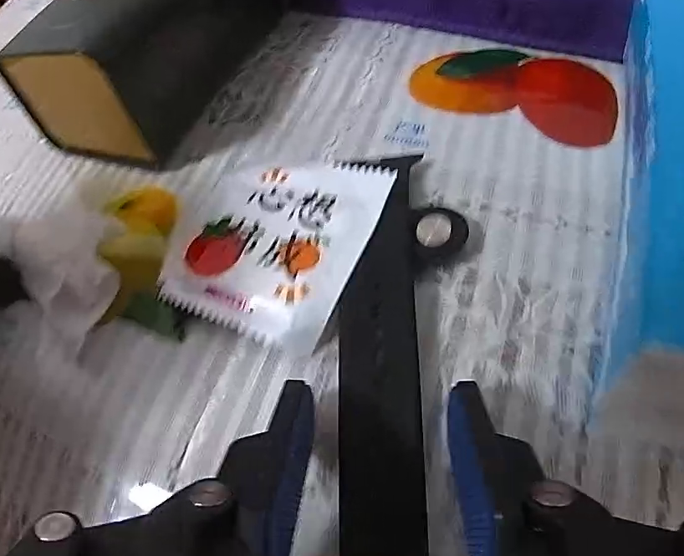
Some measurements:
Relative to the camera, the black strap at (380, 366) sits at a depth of 13 cm.
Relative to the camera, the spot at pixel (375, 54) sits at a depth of 21 cm.
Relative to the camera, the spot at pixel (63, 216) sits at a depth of 16 cm.
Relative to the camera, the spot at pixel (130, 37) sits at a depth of 15 cm.
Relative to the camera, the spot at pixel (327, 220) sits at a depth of 15 cm.
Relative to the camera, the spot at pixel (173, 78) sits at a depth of 18 cm.
